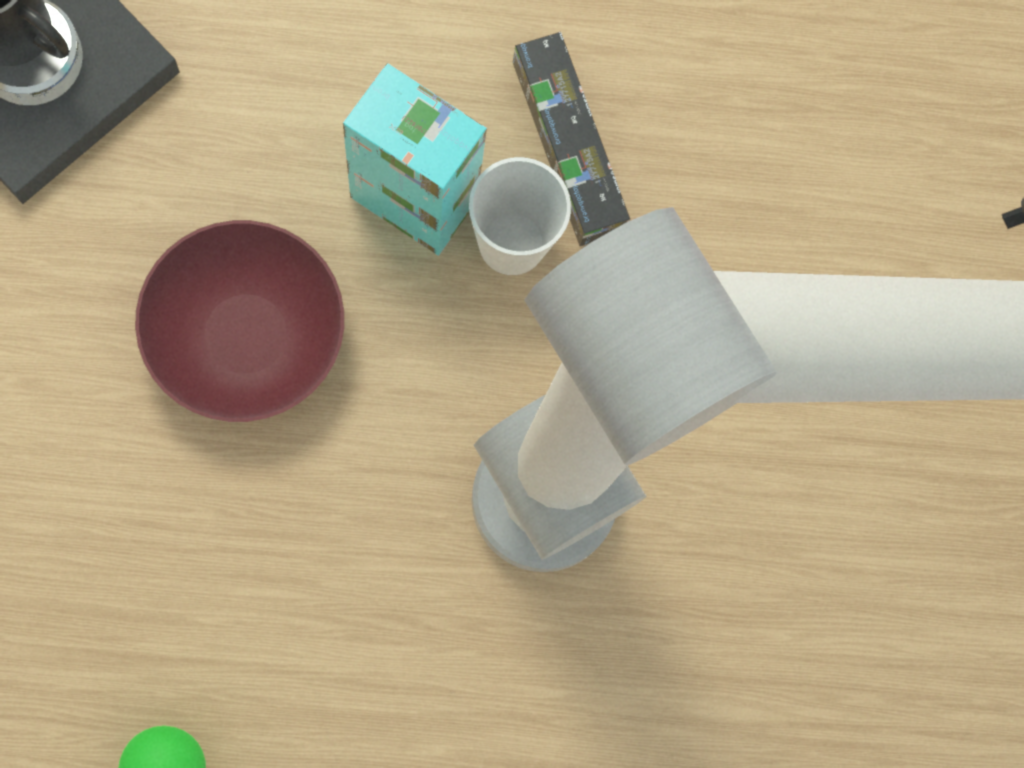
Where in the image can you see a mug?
[28, 32]

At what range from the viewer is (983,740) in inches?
55.65

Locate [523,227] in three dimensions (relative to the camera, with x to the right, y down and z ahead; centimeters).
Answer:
(1.0, -13.3, 147.3)

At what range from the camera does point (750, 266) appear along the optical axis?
1483 mm

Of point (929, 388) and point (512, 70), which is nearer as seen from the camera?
point (929, 388)

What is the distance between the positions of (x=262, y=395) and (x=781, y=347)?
0.64 meters

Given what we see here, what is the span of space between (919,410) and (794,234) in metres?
0.18

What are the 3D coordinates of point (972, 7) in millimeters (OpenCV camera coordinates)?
(410, -335, 1544)

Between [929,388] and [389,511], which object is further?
[389,511]

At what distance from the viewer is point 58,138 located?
1.44 m

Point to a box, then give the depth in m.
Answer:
(412, 158), 1.293 m

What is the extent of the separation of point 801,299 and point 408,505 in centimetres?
60.1

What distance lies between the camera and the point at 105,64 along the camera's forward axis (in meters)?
1.45

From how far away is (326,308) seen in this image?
56.08 inches

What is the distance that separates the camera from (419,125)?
4.260ft

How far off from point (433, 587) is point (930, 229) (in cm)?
52.8

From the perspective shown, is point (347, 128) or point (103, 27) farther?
point (103, 27)

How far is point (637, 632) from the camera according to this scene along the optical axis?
1414 millimetres

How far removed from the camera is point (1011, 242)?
150.2cm
